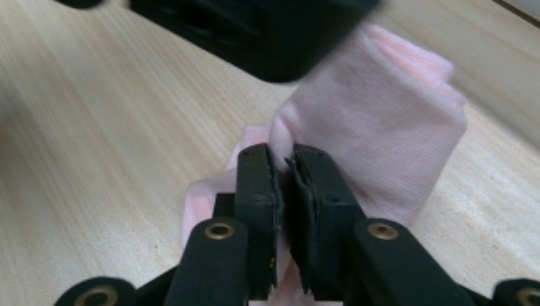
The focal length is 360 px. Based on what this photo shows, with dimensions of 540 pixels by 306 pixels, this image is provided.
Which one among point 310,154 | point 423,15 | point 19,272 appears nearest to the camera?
point 310,154

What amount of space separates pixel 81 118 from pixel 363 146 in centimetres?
12.1

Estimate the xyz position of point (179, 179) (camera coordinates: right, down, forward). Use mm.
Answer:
(-35, 10, 136)

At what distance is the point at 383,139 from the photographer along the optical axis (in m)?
0.09

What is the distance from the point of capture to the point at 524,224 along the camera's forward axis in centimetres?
11.8

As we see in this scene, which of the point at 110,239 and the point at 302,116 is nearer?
the point at 302,116

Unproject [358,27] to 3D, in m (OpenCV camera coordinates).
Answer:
(0.015, -0.021, 0.062)

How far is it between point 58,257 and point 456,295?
0.434 feet

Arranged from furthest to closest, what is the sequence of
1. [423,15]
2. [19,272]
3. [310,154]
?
[423,15]
[19,272]
[310,154]

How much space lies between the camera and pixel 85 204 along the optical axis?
136 mm

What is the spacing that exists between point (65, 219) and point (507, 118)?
0.550ft

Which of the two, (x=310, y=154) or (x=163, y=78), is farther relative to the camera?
(x=163, y=78)

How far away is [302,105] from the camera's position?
0.10 m

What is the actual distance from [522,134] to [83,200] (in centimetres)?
16.2

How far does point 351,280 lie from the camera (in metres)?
0.07

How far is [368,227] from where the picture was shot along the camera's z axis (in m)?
0.07

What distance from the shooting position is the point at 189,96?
0.15 metres

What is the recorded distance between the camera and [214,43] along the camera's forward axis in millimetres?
62

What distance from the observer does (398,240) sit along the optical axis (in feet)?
0.21

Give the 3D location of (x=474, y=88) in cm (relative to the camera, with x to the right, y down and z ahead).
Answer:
(7.5, -2.4, 13.7)

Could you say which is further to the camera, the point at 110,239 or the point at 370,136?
the point at 110,239

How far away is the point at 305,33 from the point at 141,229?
101 millimetres

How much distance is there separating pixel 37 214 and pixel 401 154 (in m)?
0.14
